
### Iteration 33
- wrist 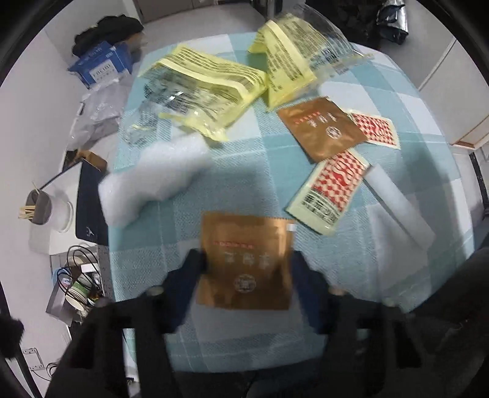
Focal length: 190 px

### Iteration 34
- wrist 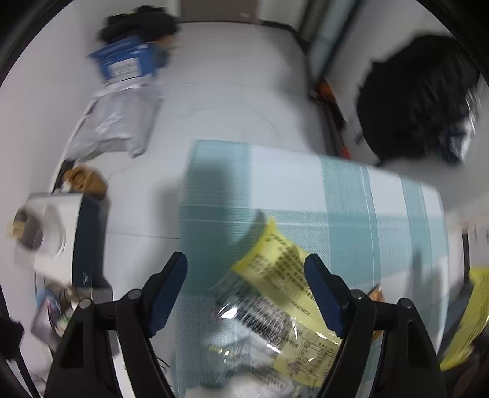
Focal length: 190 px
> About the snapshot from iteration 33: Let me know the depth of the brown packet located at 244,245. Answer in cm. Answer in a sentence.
The brown packet located at 244,245 sits 10.9 cm from the camera.
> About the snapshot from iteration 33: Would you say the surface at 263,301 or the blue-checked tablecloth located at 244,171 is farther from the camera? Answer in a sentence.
Of the surface at 263,301 and the blue-checked tablecloth located at 244,171, the more distant from the viewpoint is the blue-checked tablecloth located at 244,171.
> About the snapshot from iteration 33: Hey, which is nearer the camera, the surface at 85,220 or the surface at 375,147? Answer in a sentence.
Looking at the surface at 85,220 and the surface at 375,147, the camera sits closer to the surface at 375,147.
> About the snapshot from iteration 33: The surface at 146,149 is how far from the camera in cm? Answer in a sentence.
In camera coordinates, the surface at 146,149 has a depth of 10.9 cm.
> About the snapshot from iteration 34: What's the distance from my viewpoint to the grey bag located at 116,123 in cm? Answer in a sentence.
The photo places the grey bag located at 116,123 at a depth of 47.6 cm.
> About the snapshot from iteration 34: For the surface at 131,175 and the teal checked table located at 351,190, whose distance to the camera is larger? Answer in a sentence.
Between the surface at 131,175 and the teal checked table located at 351,190, the more distant from the lens is the surface at 131,175.
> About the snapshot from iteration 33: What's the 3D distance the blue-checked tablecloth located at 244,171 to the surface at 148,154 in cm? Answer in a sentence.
Measured in 3D, the distance from the blue-checked tablecloth located at 244,171 to the surface at 148,154 is 6.6 cm.
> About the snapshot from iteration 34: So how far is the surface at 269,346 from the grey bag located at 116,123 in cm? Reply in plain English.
Straight-line distance, the surface at 269,346 to the grey bag located at 116,123: 69.6 cm.
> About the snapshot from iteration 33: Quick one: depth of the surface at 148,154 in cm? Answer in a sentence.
The camera is separated from the surface at 148,154 by 10.7 cm.
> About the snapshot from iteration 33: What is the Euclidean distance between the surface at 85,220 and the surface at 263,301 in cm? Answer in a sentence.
The distance separating the surface at 85,220 and the surface at 263,301 is roughly 49.6 cm.
